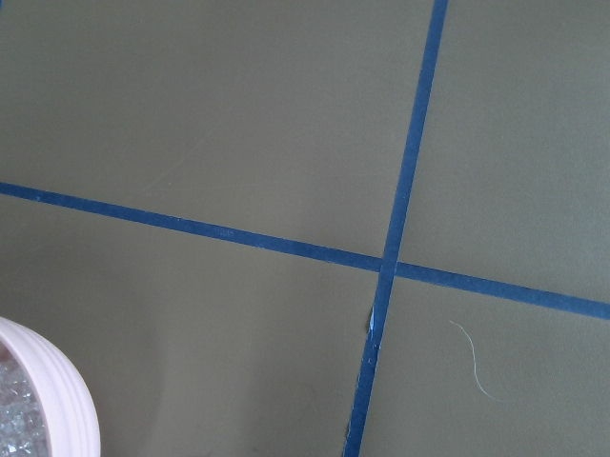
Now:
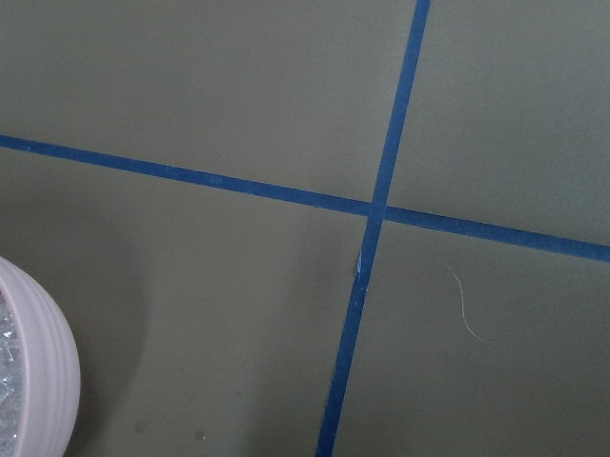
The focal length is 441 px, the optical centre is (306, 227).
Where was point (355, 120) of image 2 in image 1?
[364, 173]
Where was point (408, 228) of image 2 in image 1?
[419, 284]
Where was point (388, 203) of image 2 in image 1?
[399, 259]
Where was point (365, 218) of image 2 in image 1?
[377, 274]
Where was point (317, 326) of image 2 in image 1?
[331, 383]
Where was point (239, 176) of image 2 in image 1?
[250, 230]
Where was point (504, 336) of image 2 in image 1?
[515, 395]
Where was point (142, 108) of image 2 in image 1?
[151, 157]
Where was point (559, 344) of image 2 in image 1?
[569, 403]
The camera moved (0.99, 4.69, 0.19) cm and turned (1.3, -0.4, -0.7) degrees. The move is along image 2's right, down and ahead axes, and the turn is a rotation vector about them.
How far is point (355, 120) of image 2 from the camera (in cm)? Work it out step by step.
Match in image 1: (364, 173)
Lens distortion: small
Without the rotation = (364, 173) rotated by (-1.3, 0.4, 0.7) degrees = (368, 184)
Parallax in y = 184 - 120 = 64 px
Pixels from centre = 184 - 227 = -43 px
Depth = (focal length · move down - pixels from centre · move ahead) / parallax = (441 · 4.69 - (-43) · 0.19) / 64 = (2068.29 - (-8.17)) / 64 = 2076.46 / 64 = 32.4 cm
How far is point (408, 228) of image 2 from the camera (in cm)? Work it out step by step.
Match in image 1: (419, 284)
Lens distortion: small
Without the rotation = (419, 284) rotated by (-1.3, 0.4, 0.7) degrees = (422, 296)
Parallax in y = 296 - 228 = 68 px
Pixels from centre = 296 - 227 = 69 px
Depth = (focal length · move down - pixels from centre · move ahead) / parallax = (441 · 4.69 - 69 · 0.19) / 68 = (2068.29 - 13.11) / 68 = 2055.18 / 68 = 30.2 cm
